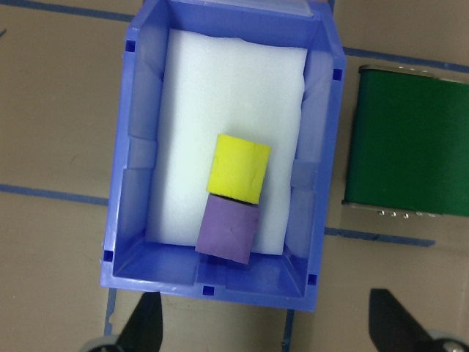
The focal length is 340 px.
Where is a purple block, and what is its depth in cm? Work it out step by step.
Pixel: (229, 227)
Edges: (221, 257), (235, 201)
Size in the image = sqrt((235 - 221)**2 + (257 - 201)**2) = 58 px
Actual size ~ 6.2 cm
Distance from the camera = focal length * actual size / size in the image = 340 * 6.2 / 58 = 36.3 cm
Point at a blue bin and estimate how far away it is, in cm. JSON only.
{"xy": [282, 281], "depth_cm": 35.3}
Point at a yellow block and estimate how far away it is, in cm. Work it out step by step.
Pixel: (239, 160)
Edges: (232, 197), (245, 140)
Size in the image = sqrt((245 - 232)**2 + (197 - 140)**2) = 58 px
Actual size ~ 6.3 cm
Distance from the camera = focal length * actual size / size in the image = 340 * 6.3 / 58 = 36.9 cm
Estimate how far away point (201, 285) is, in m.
0.314
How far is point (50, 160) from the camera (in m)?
0.444
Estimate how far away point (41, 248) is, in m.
0.448
